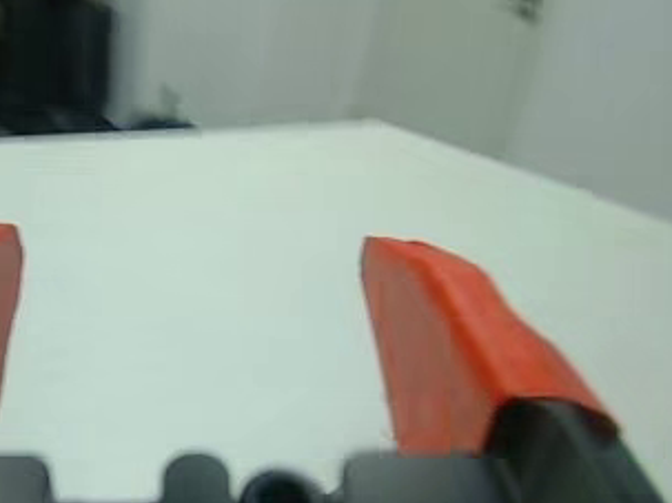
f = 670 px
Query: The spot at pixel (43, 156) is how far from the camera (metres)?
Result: 0.590 metres
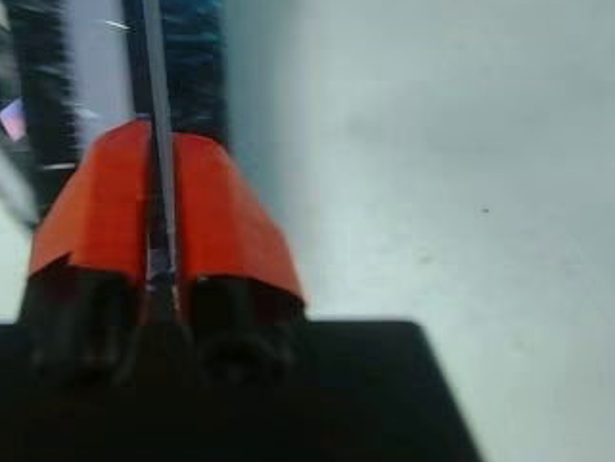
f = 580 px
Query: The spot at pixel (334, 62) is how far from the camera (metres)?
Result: 0.154 metres
